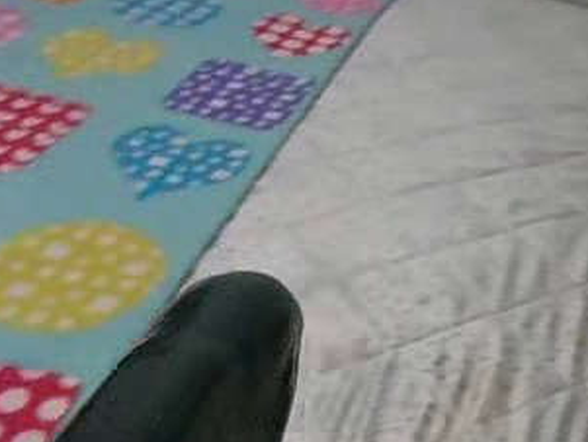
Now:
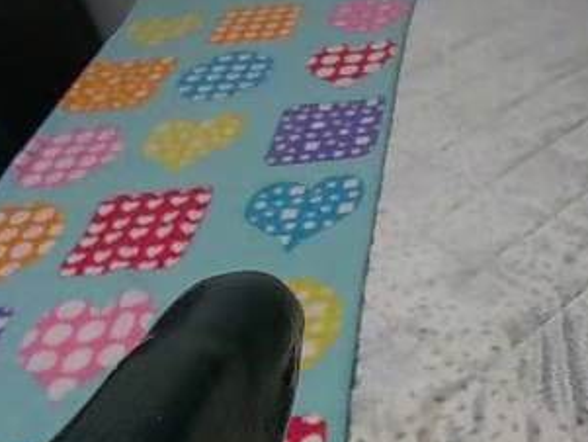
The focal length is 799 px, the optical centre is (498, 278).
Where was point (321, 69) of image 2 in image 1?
[265, 34]
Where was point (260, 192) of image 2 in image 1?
[140, 130]
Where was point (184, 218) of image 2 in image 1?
[45, 128]
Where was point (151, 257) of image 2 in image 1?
out of view
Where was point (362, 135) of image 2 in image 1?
[274, 110]
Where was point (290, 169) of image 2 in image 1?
[183, 117]
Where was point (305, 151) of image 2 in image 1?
[208, 106]
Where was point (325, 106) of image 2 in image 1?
[251, 70]
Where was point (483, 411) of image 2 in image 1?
hidden
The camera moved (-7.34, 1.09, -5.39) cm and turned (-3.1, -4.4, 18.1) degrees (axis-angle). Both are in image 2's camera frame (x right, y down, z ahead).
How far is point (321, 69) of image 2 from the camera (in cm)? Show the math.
Match in image 1: (265, 34)
Lens distortion: small
Without the rotation = (265, 34) rotated by (3.1, 4.4, -18.1) degrees = (256, 68)
Disparity in x = 256 - 321 = -65 px
Pixels from centre = 256 - 498 = -242 px
Depth = (focal length * move right - pixels from centre * move ahead) / disparity = (799 * (-7.34) - (-242) * (-5.39)) / (-65) = (-5864.66 - 1304.38) / (-65) = -7169.04 / (-65) = 110.3 cm
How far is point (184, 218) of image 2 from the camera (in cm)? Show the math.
Match in image 1: (45, 128)
Lens distortion: small
Without the rotation = (45, 128) rotated by (3.1, 4.4, -18.1) degrees = (90, 225)
Disparity in x = 90 - 184 = -94 px
Pixels from centre = 90 - 498 = -408 px
Depth = (focal length * move right - pixels from centre * move ahead) / disparity = (799 * (-7.34) - (-408) * (-5.39)) / (-94) = (-5864.66 - 2199.12) / (-94) = -8063.78 / (-94) = 85.8 cm
